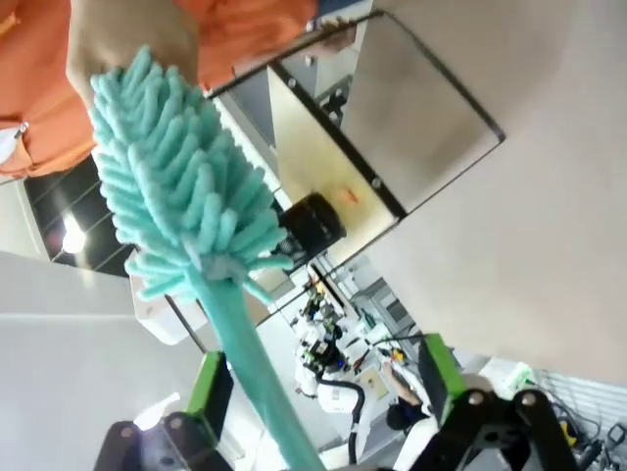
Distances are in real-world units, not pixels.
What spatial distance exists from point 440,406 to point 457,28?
32.8cm

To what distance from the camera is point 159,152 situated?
13.5cm

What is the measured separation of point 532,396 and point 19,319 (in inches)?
95.03

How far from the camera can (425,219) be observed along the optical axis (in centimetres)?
61.1

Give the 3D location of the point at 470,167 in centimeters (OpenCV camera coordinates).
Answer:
(19.6, -9.2, 40.2)

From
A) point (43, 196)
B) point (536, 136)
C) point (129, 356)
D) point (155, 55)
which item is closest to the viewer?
point (155, 55)

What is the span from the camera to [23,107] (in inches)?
12.47

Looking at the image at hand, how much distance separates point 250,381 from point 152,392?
3.04 meters

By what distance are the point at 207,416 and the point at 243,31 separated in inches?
19.35

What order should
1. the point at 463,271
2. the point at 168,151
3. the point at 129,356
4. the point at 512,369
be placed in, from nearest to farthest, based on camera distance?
1. the point at 168,151
2. the point at 463,271
3. the point at 512,369
4. the point at 129,356

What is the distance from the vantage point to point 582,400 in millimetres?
638

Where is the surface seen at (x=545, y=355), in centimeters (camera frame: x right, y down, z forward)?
(39.0, 19.1, 48.0)

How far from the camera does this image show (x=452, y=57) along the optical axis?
12.23 inches

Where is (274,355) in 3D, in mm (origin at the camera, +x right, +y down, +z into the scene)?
(-688, 2043, 6073)

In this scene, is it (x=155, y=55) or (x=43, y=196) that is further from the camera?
(x=43, y=196)

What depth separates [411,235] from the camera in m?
0.71

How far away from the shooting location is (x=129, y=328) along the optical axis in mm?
2983

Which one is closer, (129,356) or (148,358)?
(129,356)

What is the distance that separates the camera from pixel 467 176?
16.66 inches

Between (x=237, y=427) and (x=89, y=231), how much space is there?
419.1 centimetres

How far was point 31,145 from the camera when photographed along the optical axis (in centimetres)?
38.2

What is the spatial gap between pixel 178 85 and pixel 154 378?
3.25 metres

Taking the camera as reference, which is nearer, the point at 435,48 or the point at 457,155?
the point at 435,48
